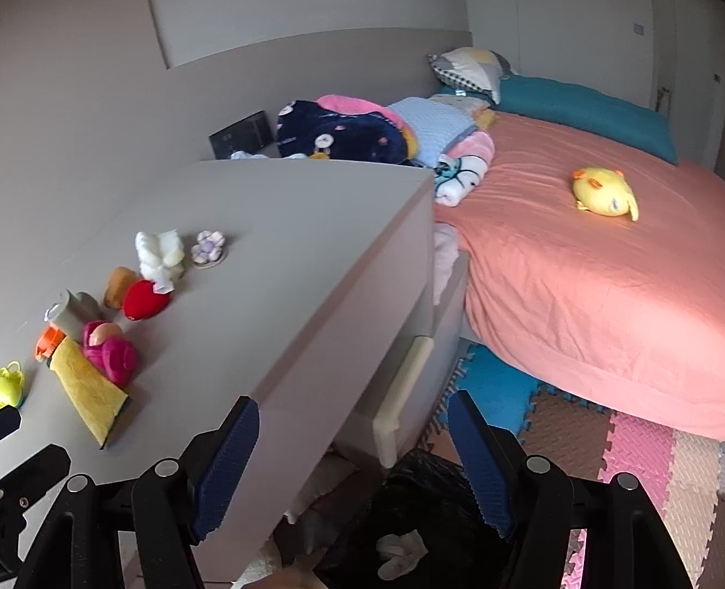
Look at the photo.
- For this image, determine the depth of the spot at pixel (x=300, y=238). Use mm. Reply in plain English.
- About 314 millimeters from the camera.
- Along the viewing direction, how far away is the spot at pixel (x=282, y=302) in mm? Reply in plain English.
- Its depth is about 254 millimeters.
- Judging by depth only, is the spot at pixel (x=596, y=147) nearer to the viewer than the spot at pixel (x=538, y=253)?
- No.
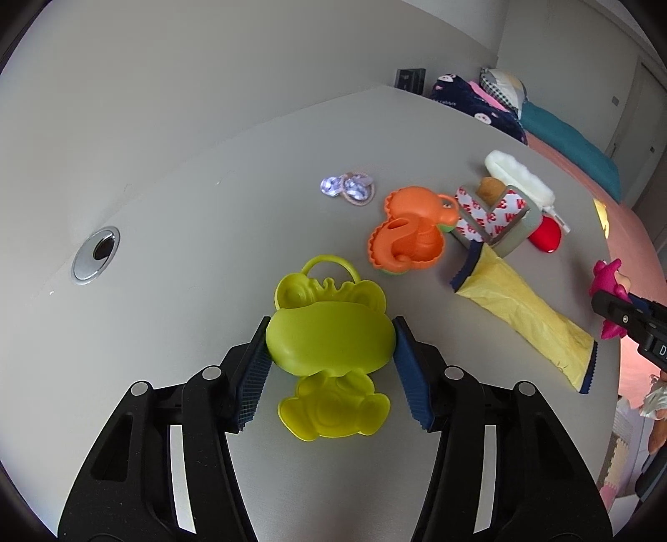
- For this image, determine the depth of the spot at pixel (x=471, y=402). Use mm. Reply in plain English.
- About 61 millimeters from the camera.
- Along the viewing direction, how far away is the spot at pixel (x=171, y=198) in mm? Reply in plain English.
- Its depth is about 197 millimeters.
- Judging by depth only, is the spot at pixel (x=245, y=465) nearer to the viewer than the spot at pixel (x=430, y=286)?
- Yes.
